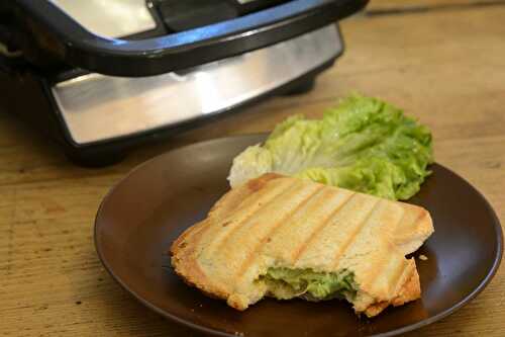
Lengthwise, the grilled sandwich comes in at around 135 millimetres.
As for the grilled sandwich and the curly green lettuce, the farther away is the curly green lettuce.
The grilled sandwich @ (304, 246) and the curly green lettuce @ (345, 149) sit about 162 millimetres from each other.
